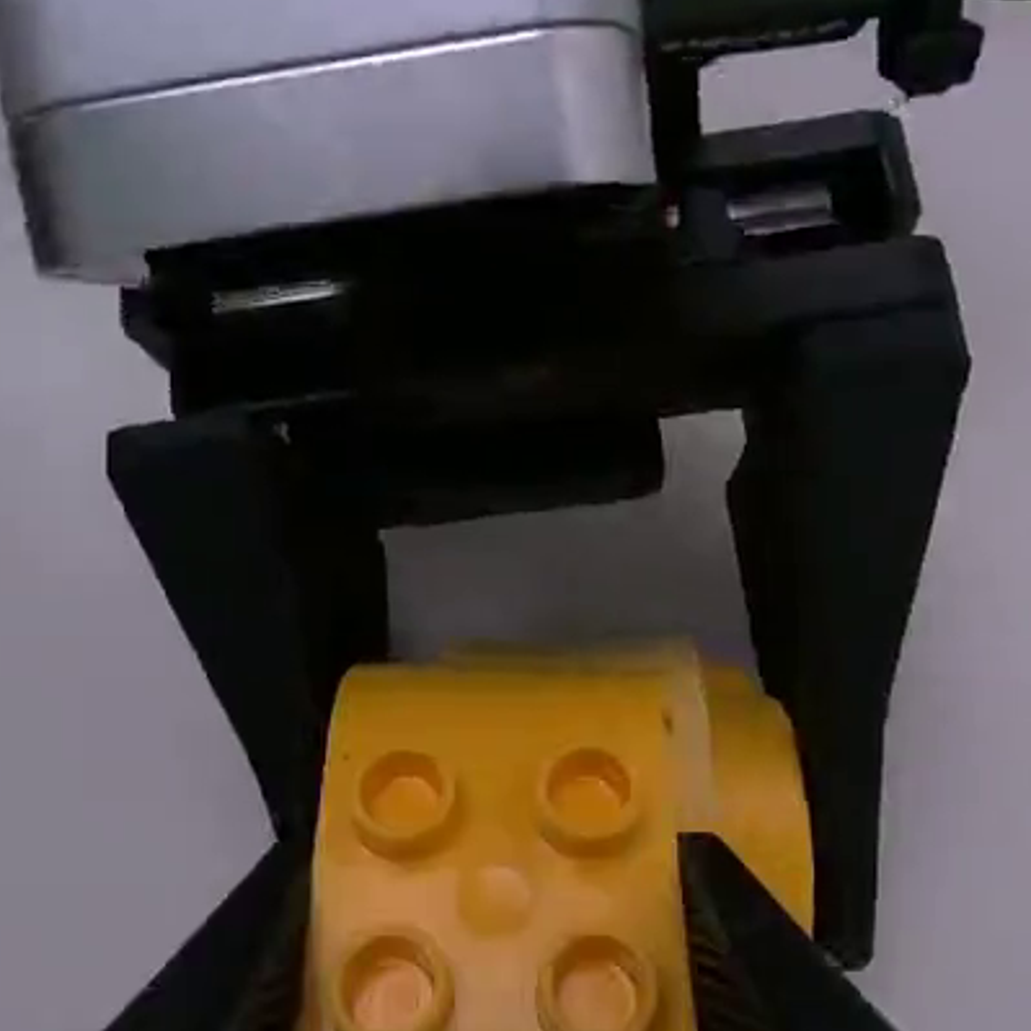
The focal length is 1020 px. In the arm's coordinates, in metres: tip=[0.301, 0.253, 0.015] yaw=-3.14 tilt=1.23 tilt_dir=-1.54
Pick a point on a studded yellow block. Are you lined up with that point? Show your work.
Studded yellow block: pixel (497, 903)
Going straight down, the gripper lands at: (506, 895)
Error right in the picture ~ 0.000 m
Error up in the picture ~ -0.004 m
Picture right, in the arm's axes = (cos(yaw), sin(yaw)) = (cos(-3.14), sin(-3.14)) = (-1.000, -0.002)
Picture up, in the arm's axes = (-sin(yaw), cos(yaw)) = (0.002, -1.000)
Move = error right * picture right + error up * picture up = 0.000 * (-1.000, -0.002) + (-0.004) * (0.002, -1.000) = (0.000, 0.004) m
New position = tip + move = (0.301, 0.253) + (0.000, 0.004) = (0.301, 0.257) m
Length of the move = sqrt(0.000**2 + 0.004**2) = 0.004 m
Lined up (within 0.02 m)? 0.004 < 0.02, so yes
